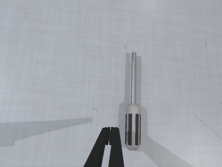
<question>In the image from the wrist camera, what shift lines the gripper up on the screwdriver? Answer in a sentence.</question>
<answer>Lining up the fingers on the screwdriver means moving them 20 millimetres to the right and 5 millimetres up.</answer>
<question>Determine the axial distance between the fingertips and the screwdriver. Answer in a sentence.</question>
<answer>The gripper's remaining advance to be level with the screwdriver is 22 millimetres.</answer>
